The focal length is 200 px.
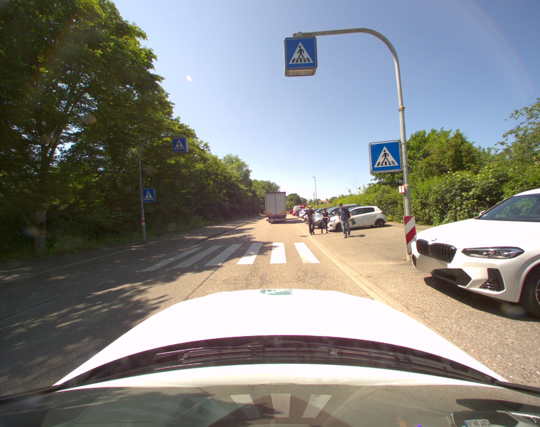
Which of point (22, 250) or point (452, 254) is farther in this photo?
point (22, 250)

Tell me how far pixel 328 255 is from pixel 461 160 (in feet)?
45.3

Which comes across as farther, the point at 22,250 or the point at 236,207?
the point at 236,207

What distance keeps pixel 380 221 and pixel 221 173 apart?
27516 mm

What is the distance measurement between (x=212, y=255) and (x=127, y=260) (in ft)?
10.9

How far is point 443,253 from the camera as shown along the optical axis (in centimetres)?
318

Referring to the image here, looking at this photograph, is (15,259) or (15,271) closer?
(15,271)

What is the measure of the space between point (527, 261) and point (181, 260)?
7.99 metres

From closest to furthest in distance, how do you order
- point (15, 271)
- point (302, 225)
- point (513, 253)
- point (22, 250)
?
1. point (513, 253)
2. point (15, 271)
3. point (22, 250)
4. point (302, 225)

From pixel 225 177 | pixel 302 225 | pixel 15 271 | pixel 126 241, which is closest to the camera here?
pixel 15 271

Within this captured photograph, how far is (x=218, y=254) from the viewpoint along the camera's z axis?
25.4 feet

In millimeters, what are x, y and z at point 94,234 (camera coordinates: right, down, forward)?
(-10226, 1254, 11555)

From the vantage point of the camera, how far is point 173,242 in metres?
11.9

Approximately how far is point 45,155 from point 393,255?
13876 millimetres

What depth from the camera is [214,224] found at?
92.2ft

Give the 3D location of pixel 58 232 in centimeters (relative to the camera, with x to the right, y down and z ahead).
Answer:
(-1080, 99, 1014)

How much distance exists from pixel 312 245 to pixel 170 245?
25.0 ft

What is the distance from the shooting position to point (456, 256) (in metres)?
2.97

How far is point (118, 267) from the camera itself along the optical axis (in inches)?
269

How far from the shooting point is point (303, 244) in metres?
9.30

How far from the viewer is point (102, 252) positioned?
9.14 m

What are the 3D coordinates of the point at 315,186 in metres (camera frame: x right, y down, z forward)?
(9.18, -5.56, 44.16)

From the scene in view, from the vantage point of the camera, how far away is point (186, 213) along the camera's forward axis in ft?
72.5
